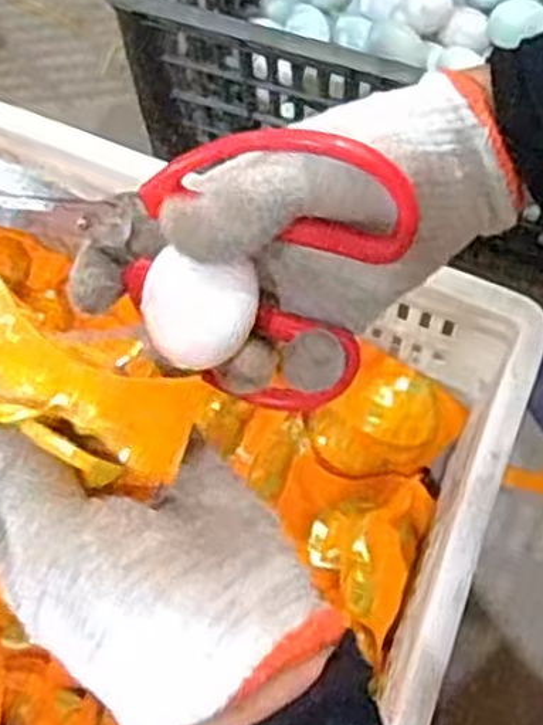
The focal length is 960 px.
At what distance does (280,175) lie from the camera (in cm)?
31.5

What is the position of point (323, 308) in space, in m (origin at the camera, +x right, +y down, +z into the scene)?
(0.021, -0.022, 0.379)

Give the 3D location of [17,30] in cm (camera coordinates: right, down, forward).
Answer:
(-23.2, -30.1, 84.0)

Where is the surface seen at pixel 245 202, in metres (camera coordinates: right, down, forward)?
(-0.008, -0.053, 0.310)

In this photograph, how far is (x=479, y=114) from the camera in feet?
1.085

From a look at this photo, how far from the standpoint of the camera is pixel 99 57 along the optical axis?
0.826 meters

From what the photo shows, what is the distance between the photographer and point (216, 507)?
323 mm

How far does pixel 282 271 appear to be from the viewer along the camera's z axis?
373mm

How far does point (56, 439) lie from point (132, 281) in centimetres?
8.2

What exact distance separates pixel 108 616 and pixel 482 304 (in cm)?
26.0

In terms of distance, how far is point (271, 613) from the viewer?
30.0 centimetres

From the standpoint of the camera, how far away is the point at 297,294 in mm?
377

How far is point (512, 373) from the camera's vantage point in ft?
1.517

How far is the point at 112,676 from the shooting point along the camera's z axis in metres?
0.295

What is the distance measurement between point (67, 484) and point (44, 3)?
66.3cm
